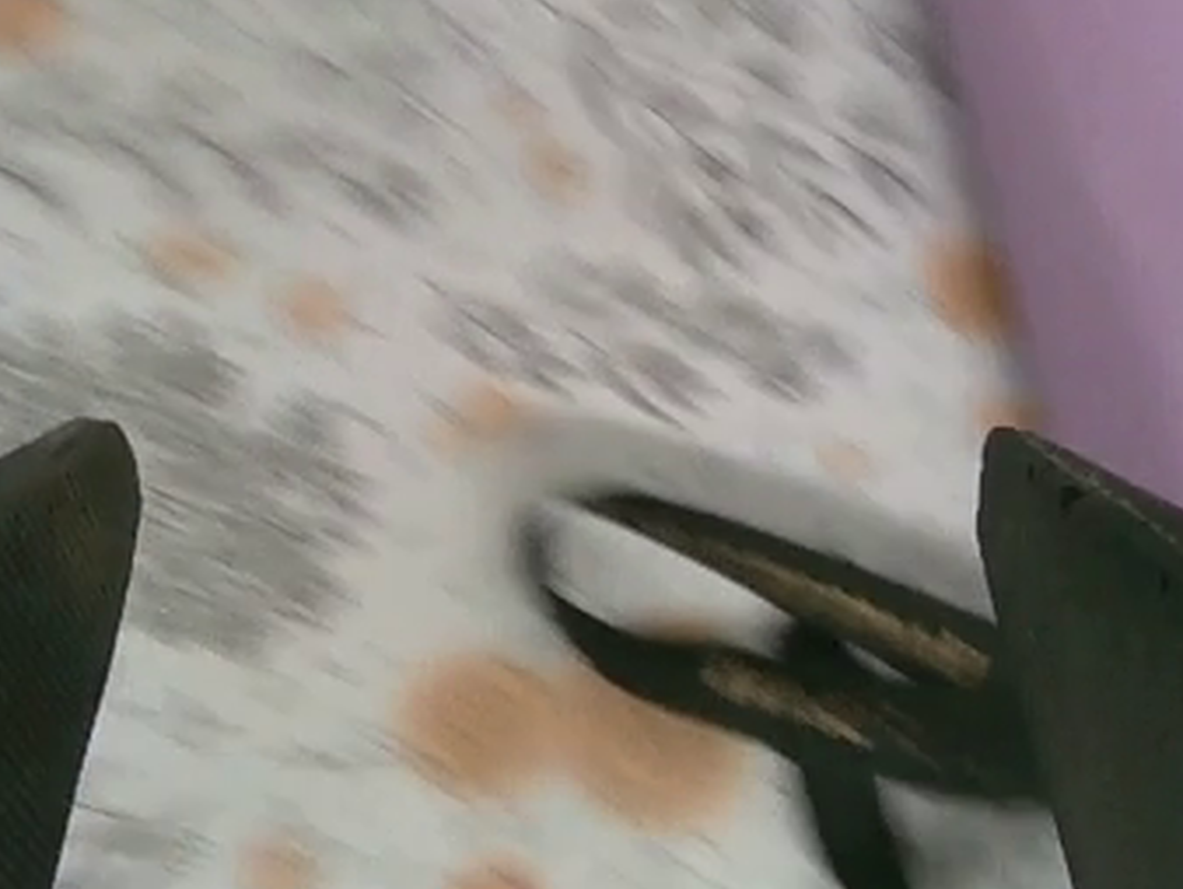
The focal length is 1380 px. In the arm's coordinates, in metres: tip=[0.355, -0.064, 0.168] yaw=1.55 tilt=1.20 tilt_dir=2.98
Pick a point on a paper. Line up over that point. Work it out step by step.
Paper: at (1114, 173)
Spot straight below the gripper: (319, 581)
Error right in the image ≈ 0.175 m
Error up in the image ≈ 0.096 m
Image right, in the arm's axes = (cos(yaw), sin(yaw)) = (cos(1.55), sin(1.55)) = (0.021, 1.000)
Image up, in the arm's axes = (-sin(yaw), cos(yaw)) = (-1.000, 0.021)
Move = error right × image right + error up × image up = 0.175 × (0.021, 1.000) + 0.096 × (-1.000, 0.021) = (-0.092, 0.177) m
Goal = tip + move = (0.355, -0.064) + (-0.092, 0.177) = (0.263, 0.113) m
Distance to move = √((-0.092)² + 0.177²) = 0.199 m
Lined up before moving (within 0.02 m)? 0.199 ≥ 0.02, so no
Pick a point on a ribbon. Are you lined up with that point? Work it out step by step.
Ribbon: at (834, 659)
Spot straight below the gripper: (319, 581)
Error right in the image ≈ 0.112 m
Error up in the image ≈ -0.016 m
Image right, in the arm's axes = (cos(yaw), sin(yaw)) = (cos(1.55), sin(1.55)) = (0.021, 1.000)
Image up, in the arm's axes = (-sin(yaw), cos(yaw)) = (-1.000, 0.021)
Move = error right × image right + error up × image up = 0.112 × (0.021, 1.000) + (-0.016) × (-1.000, 0.021) = (0.018, 0.112) m
Goal = tip + move = (0.355, -0.064) + (0.018, 0.112) = (0.373, 0.048) m
Distance to move = √(0.018² + 0.112²) = 0.113 m
Lined up (within 0.02 m)? 0.113 ≥ 0.02, so no
